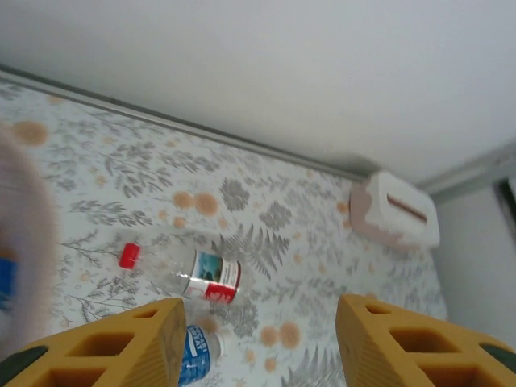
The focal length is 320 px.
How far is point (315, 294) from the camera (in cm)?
56.7
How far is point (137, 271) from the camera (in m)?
0.429
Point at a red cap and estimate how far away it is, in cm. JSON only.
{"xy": [131, 250], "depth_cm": 39.9}
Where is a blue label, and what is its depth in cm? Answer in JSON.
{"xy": [196, 363], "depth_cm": 36.5}
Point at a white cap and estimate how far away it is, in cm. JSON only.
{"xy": [228, 338], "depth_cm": 45.8}
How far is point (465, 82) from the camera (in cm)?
55.4
